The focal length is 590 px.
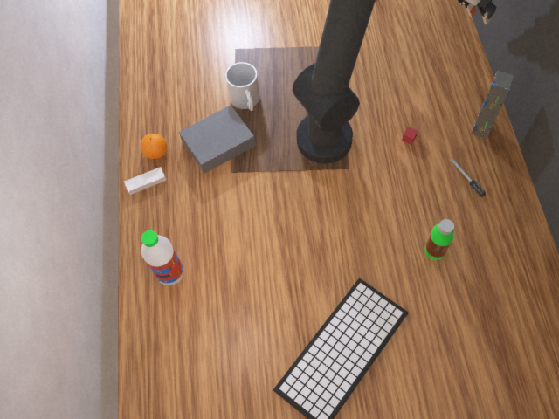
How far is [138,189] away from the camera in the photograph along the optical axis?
4.649ft

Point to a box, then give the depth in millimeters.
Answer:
(217, 139), 1429 millimeters

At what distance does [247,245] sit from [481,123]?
2.094 feet

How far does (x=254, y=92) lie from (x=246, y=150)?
0.151 meters

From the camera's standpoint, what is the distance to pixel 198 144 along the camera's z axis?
142.5 cm

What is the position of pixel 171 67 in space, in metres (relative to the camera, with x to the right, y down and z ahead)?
(-0.288, -0.381, 1.595)

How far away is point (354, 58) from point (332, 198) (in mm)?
351

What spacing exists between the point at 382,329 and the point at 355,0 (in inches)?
25.86

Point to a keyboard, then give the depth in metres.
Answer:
(341,353), 1.209 metres

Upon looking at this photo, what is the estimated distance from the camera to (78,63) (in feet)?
4.868

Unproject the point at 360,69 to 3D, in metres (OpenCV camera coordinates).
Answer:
(0.217, -0.376, 1.563)

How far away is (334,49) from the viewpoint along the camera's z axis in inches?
45.09

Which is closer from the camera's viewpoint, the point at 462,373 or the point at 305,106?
the point at 462,373

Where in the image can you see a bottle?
[439,239]

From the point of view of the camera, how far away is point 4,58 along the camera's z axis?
1.057 m

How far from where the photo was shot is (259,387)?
1.201 m

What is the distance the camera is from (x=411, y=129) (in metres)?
1.435

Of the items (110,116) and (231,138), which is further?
(110,116)

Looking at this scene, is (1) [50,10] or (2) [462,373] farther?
(1) [50,10]

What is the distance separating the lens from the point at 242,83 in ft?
5.062
